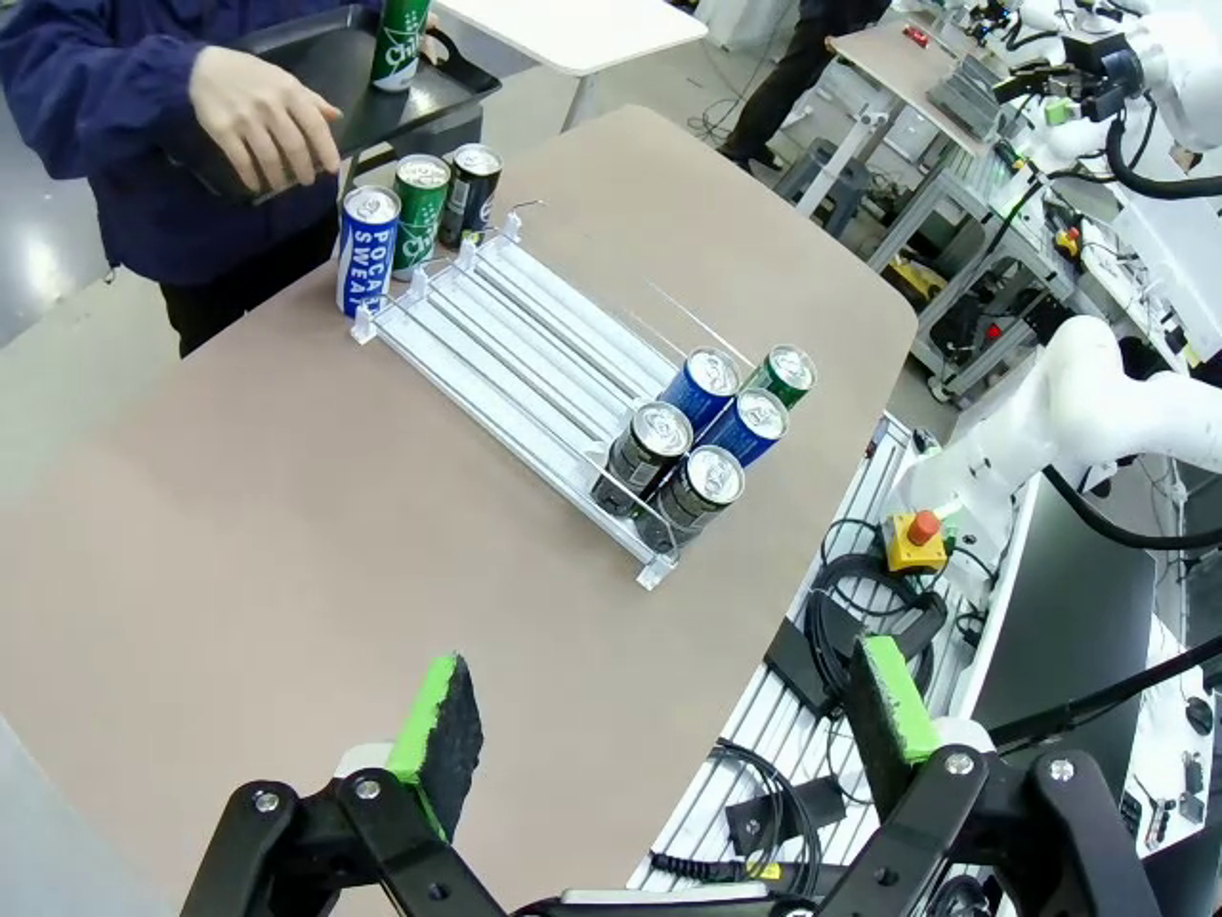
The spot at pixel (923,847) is 0.474 m above the work surface.
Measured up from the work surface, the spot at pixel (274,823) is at 0.436 m.
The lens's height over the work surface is 0.545 m.
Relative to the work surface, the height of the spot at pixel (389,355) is 0.000 m.
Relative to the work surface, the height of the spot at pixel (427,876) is 0.448 m.
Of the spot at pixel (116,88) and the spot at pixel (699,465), the spot at pixel (116,88) is higher.
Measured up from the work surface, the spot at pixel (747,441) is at 0.123 m.
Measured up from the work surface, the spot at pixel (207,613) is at 0.000 m.
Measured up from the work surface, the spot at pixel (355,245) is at 0.095 m.
